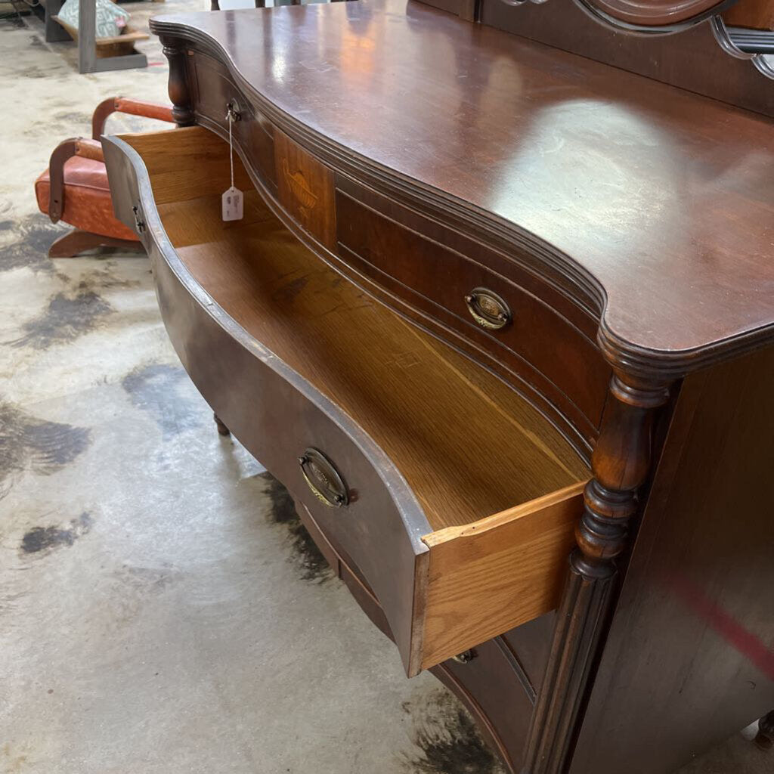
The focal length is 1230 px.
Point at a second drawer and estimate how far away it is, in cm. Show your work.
Location: (355, 410)
Edge pixels: (107, 139), (545, 611)
Size in the image = sqrt((545 - 107)^2 + (611 - 139)^2) = 644 px
True size ≈ 84.5 cm
Distance = focal length * true size / size in the image = 1230 * 84.5 / 644 = 161.4 cm
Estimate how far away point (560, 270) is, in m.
1.339
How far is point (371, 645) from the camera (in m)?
1.946
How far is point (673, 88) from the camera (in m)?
1.661
